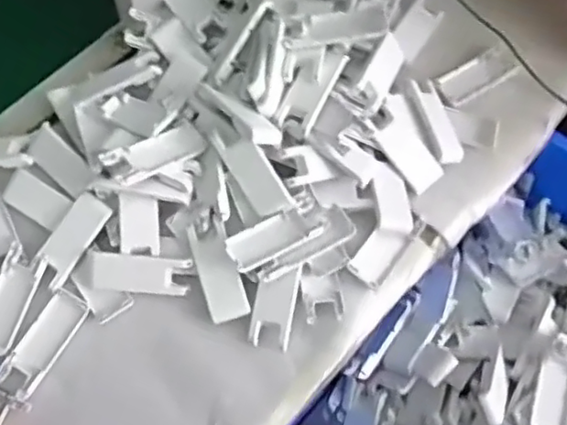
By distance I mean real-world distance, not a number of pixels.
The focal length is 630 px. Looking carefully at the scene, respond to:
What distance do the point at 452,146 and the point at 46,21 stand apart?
546 millimetres

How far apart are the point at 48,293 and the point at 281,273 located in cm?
23.0

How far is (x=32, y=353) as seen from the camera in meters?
0.591

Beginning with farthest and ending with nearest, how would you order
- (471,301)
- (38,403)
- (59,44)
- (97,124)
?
(59,44) → (471,301) → (97,124) → (38,403)

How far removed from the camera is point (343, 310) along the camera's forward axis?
2.003ft

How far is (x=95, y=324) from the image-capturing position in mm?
604

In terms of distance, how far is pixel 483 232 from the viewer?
775 mm

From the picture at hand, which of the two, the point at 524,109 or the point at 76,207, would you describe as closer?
the point at 76,207

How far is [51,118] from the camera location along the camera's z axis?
680 millimetres

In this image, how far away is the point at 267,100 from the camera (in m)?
0.636

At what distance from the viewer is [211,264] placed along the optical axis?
61.6 cm

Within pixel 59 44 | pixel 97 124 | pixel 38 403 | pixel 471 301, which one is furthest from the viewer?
pixel 59 44

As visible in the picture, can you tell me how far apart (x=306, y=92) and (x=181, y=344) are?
27.6 cm

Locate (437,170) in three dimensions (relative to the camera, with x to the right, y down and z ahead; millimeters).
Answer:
(160, -44, 670)

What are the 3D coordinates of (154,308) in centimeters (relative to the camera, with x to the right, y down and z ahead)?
(-12.6, 9.4, 61.3)

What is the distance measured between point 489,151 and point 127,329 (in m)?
0.418

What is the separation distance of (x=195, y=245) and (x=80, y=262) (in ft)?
0.380

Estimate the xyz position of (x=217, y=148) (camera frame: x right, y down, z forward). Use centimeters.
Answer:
(-6.5, -6.3, 62.2)

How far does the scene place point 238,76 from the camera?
2.139 feet

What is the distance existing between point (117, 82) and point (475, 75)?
394 millimetres

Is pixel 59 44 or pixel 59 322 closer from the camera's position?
pixel 59 322

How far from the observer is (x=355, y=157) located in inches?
25.50

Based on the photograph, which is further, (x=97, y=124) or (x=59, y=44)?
(x=59, y=44)
